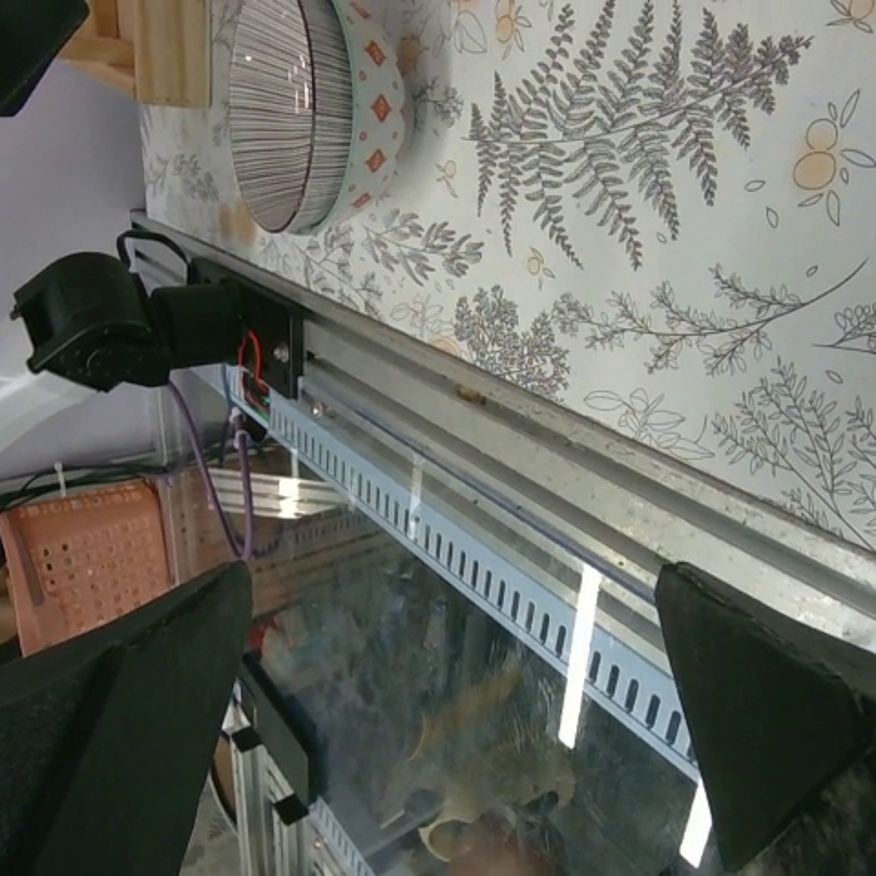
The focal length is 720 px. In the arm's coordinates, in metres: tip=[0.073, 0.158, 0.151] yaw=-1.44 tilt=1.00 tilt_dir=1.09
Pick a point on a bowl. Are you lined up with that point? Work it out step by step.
Bowl: pixel (291, 83)
Where the gripper would land, going straight down: (809, 403)
Gap right in the picture ≈ -0.283 m
Gap up in the picture ≈ 0.116 m
Picture right, in the arm's axes = (cos(yaw), sin(yaw)) = (cos(-1.44), sin(-1.44)) = (0.130, -0.991)
Picture up, in the arm's axes = (-sin(yaw), cos(yaw)) = (0.991, 0.130)
Move = gap right × picture right + gap up × picture up = -0.283 × (0.130, -0.991) + 0.116 × (0.991, 0.130) = (0.078, 0.296) m
Goal = tip + move = (0.073, 0.158) + (0.078, 0.296) = (0.151, 0.454) m
Distance to move = √(0.078² + 0.296²) = 0.306 m
Lined up (within 0.02 m)? 0.306 ≥ 0.02, so no
